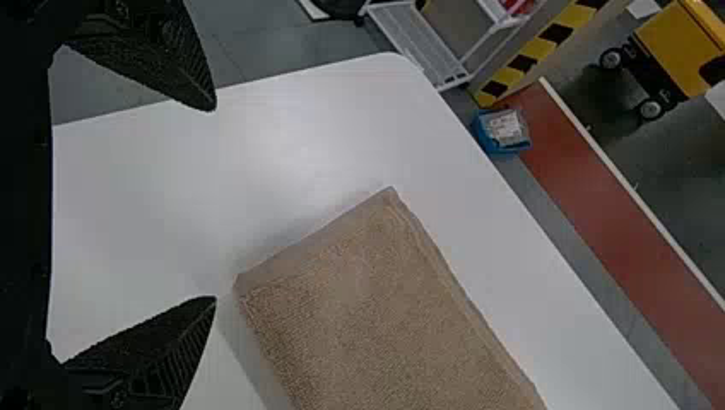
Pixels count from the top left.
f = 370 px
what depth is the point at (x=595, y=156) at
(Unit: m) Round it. 2.49 m
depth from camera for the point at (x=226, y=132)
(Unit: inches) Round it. 11 in
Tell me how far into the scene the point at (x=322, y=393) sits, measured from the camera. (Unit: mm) 226 mm
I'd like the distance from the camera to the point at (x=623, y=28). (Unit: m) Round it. 4.16 m
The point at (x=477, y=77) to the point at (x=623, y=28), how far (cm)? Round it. 346 cm
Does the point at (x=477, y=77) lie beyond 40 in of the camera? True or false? true
